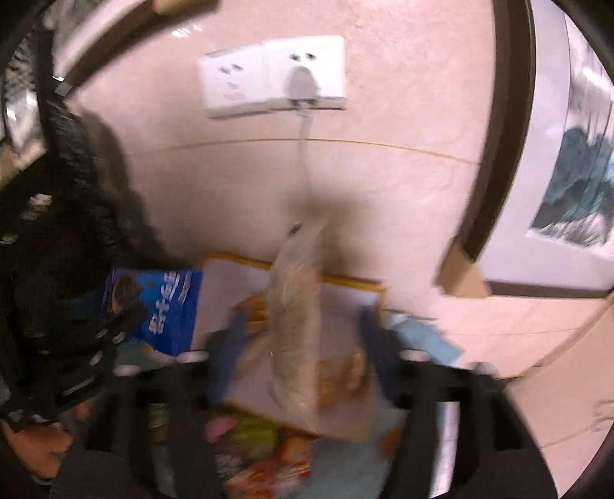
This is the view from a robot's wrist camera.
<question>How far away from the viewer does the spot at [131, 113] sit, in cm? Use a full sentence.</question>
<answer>The z-distance from the camera to the spot at [131, 113] is 26.7 cm.</answer>
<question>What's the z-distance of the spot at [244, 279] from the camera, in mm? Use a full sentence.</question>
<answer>The z-distance from the camera to the spot at [244, 279] is 460 mm.</answer>
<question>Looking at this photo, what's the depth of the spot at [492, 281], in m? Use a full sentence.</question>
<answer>In this image, the depth of the spot at [492, 281] is roughly 0.297 m.</answer>
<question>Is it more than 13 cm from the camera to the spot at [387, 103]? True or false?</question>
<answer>True.</answer>
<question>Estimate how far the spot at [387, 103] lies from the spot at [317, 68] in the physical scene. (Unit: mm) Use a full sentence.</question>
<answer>The vector from the spot at [317, 68] to the spot at [387, 103] has a length of 87 mm.</answer>
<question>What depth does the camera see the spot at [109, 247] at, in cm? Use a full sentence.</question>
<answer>Measured from the camera, the spot at [109, 247] is 40.8 cm away.</answer>
